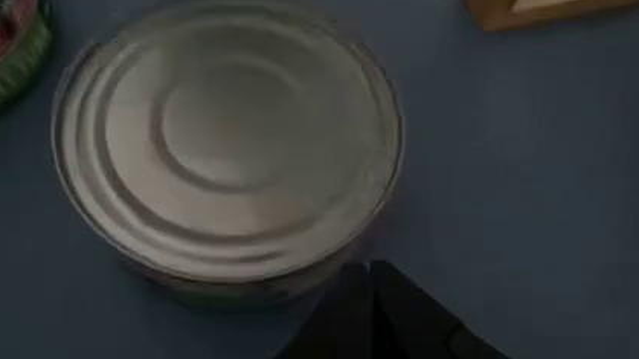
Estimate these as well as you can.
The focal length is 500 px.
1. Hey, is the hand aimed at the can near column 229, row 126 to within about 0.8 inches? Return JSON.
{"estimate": false}
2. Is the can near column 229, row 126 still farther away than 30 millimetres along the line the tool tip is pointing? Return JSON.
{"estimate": false}
